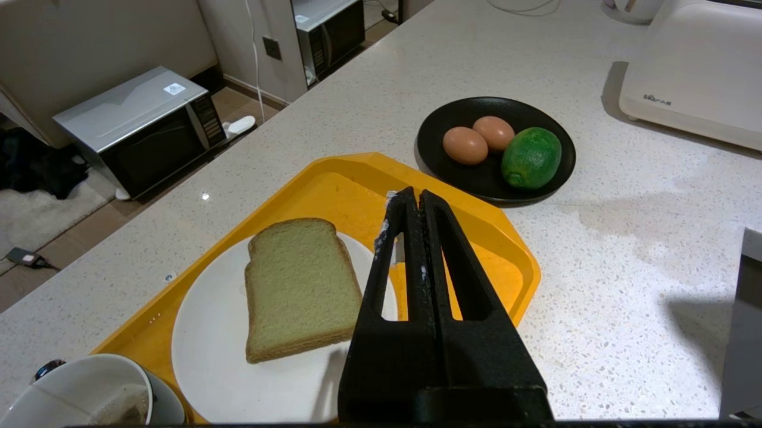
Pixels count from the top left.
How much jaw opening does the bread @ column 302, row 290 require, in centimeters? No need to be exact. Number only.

10

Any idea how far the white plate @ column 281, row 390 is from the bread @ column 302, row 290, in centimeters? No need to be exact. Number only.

9

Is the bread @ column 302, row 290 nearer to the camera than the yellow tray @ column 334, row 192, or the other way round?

bread

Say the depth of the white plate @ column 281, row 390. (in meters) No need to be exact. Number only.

0.33

